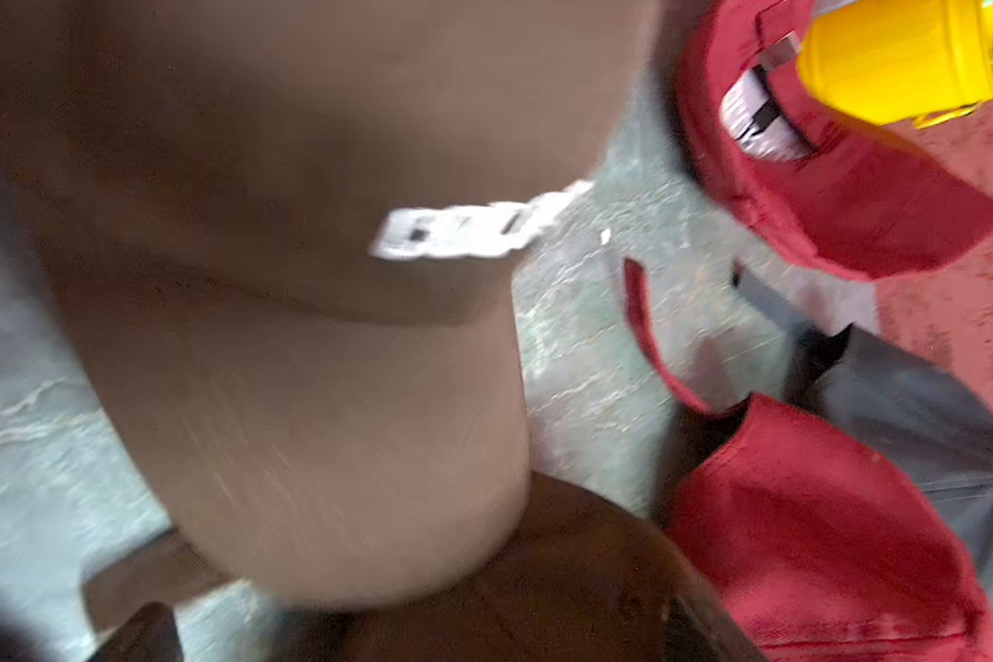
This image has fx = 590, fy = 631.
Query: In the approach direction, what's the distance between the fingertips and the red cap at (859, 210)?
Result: 26.5 cm.
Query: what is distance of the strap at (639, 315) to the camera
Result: 30.5 cm.
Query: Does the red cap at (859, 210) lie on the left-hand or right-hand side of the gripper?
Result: Right.
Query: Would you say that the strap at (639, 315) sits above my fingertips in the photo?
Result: Yes.
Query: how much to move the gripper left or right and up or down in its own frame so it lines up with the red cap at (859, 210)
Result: 25.7 cm to the right / 2.5 cm down.
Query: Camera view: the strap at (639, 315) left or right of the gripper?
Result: Right.
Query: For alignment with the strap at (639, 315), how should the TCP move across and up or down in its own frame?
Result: 11.3 cm to the right / 5.8 cm down.
